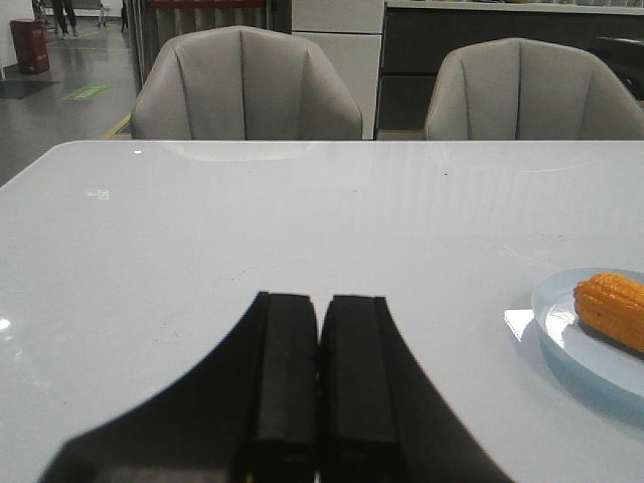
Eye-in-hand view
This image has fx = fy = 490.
Note to self: check how much farther point (x=202, y=105) is from the camera than point (x=151, y=443).
[A] 1.051 m [B] 0.550 m
[A] 1.051 m
Give the depth of point (x=89, y=371) relative to the camera.
[A] 2.661 m [B] 0.697 m [C] 1.361 m [D] 0.356 m
[D] 0.356 m
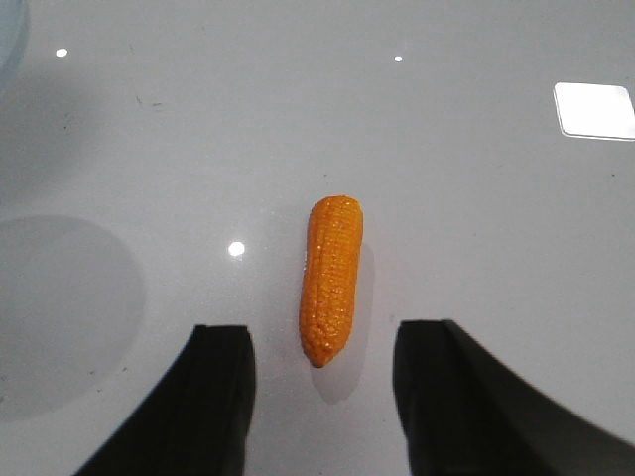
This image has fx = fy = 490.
Note to self: check how much farther point (x=56, y=76) is from the camera than point (x=375, y=174).
[A] 0.136 m [B] 0.052 m [C] 0.084 m
[C] 0.084 m
Give the depth of point (x=149, y=137) relative to the camera.
[A] 0.700 m [B] 0.486 m
[B] 0.486 m
